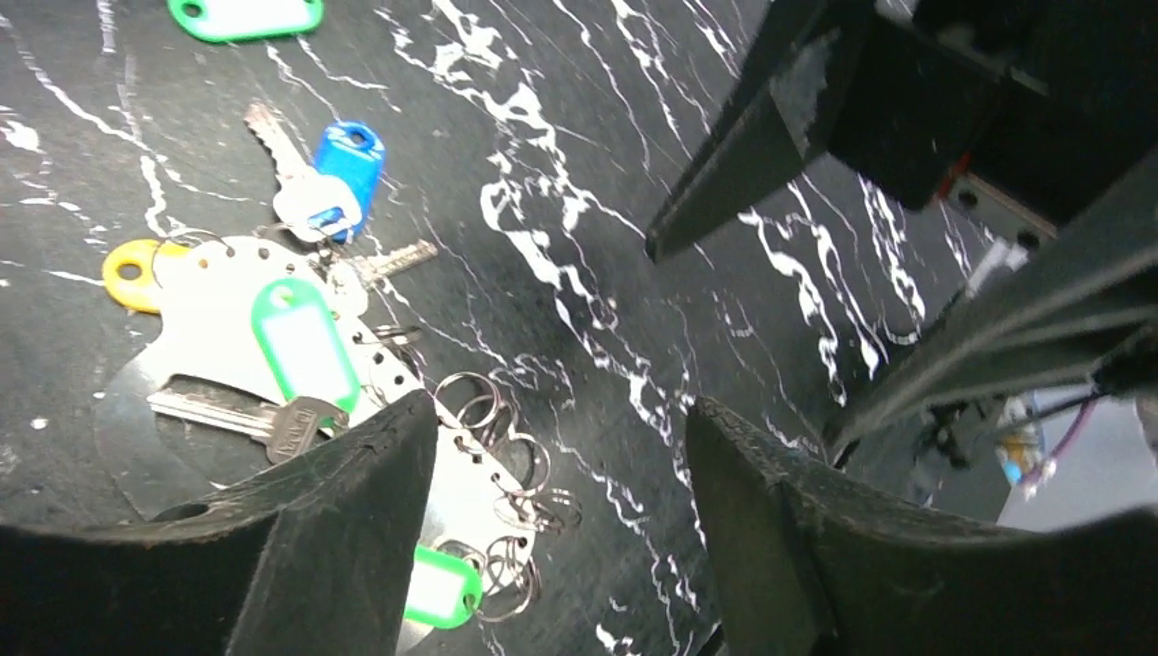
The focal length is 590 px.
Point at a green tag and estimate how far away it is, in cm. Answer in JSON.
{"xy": [295, 328], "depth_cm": 18.1}
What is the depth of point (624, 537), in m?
0.244
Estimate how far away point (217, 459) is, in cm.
17.5
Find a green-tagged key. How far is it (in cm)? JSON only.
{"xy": [444, 597], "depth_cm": 19.3}
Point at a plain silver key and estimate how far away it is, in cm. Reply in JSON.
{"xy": [283, 427], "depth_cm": 18.2}
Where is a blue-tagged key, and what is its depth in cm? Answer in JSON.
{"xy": [351, 151], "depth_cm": 20.8}
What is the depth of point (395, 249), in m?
0.218
